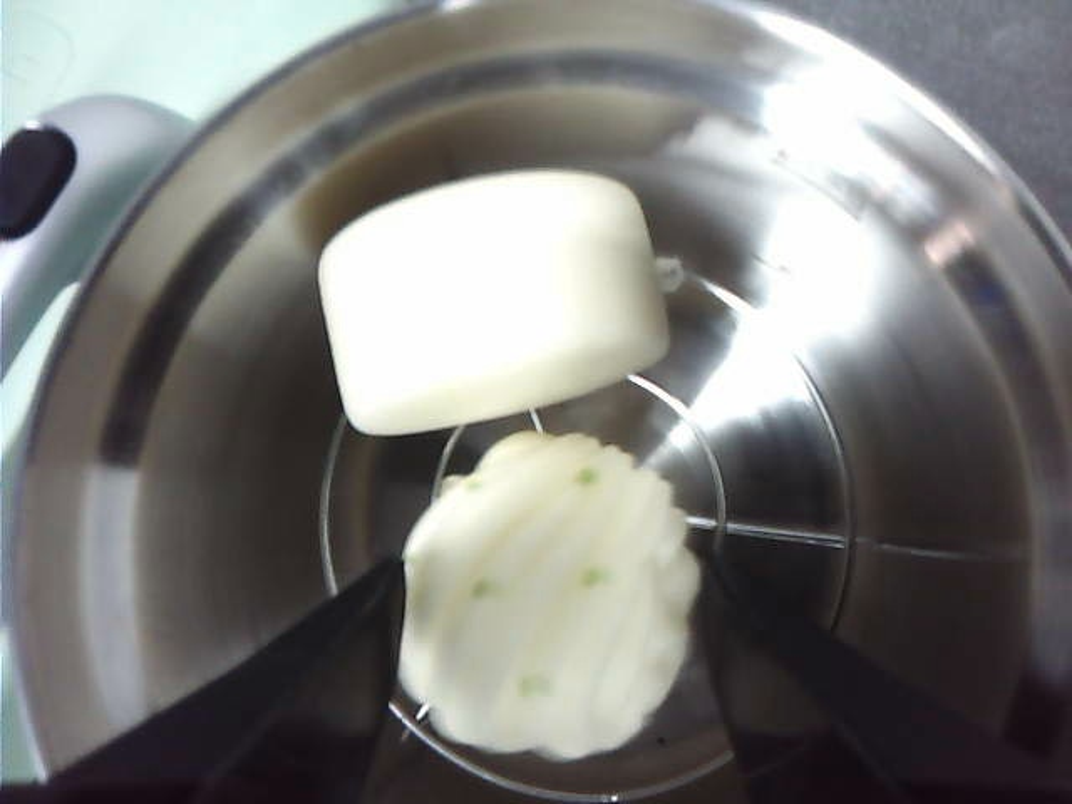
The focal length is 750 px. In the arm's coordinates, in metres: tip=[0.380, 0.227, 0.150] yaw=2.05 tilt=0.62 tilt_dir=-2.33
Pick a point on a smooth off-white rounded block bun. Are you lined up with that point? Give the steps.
Smooth off-white rounded block bun: pixel (494, 300)
Going straight down, the gripper lands at: (555, 580)
Gap right in the image ≈ -0.007 m
Gap up in the image ≈ 0.043 m
Image right, in the arm's axes = (cos(yaw), sin(yaw)) = (cos(2.05), sin(2.05)) = (-0.461, 0.887)
Image up, in the arm's axes = (-sin(yaw), cos(yaw)) = (-0.887, -0.461)
Move = gap right × image right + gap up × image up = -0.007 × (-0.461, 0.887) + 0.043 × (-0.887, -0.461) = (-0.035, -0.026) m
Target = tip + move = (0.380, 0.227) + (-0.035, -0.026) = (0.345, 0.201) m
Length of the move = √((-0.035)² + (-0.026)²) = 0.044 m
Lined up (within 0.02 m)? 0.044 ≥ 0.02, so no
